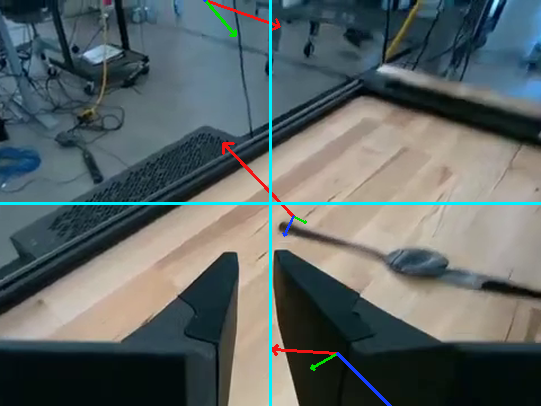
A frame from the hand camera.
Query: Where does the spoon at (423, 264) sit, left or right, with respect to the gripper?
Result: Right
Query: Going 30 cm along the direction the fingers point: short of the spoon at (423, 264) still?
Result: No
